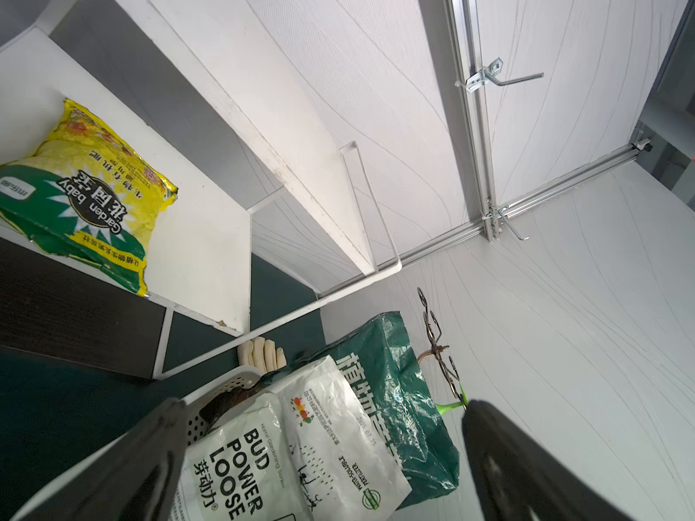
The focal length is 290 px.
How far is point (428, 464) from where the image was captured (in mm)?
379

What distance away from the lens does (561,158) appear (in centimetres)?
76.9

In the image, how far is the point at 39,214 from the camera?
16.2 centimetres

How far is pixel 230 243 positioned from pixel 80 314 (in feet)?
0.631

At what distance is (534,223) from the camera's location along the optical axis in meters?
0.853

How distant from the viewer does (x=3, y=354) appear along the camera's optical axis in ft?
0.867

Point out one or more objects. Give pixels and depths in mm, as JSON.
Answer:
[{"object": "bag", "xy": [62, 194], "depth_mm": 177}]

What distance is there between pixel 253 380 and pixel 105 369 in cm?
19.6

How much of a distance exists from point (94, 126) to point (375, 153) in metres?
0.483

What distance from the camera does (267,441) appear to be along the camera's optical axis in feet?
0.984

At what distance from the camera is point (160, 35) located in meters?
0.119

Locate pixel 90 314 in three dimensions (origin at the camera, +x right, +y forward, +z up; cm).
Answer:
(-31.9, 34.0, -6.3)

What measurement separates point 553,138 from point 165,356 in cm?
88.7

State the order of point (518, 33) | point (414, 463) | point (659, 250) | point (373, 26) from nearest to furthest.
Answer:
1. point (414, 463)
2. point (373, 26)
3. point (518, 33)
4. point (659, 250)

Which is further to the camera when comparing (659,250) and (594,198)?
(594,198)

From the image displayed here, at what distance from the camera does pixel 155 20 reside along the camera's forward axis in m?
0.115

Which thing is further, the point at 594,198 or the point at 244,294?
the point at 594,198

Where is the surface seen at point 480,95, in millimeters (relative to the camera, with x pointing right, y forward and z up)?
(216, 491, 255)
